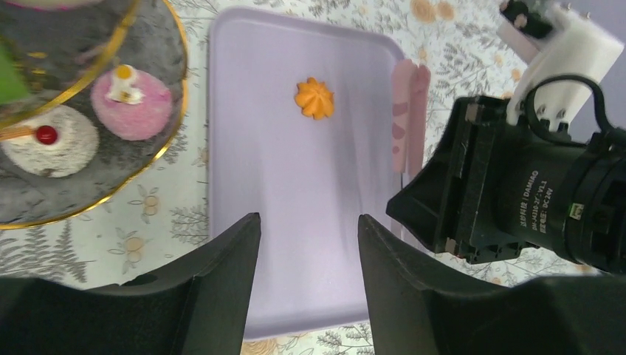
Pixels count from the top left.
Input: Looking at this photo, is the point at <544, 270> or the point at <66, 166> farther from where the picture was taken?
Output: point at <544, 270>
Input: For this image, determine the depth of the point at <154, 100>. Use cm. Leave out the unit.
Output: 24.3
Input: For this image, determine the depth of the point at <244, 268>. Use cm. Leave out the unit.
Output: 12.0
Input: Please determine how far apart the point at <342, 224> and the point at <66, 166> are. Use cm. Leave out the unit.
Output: 23.6
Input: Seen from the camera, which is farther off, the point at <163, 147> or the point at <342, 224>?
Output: point at <342, 224>
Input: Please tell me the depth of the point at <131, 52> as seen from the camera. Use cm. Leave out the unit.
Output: 27.5
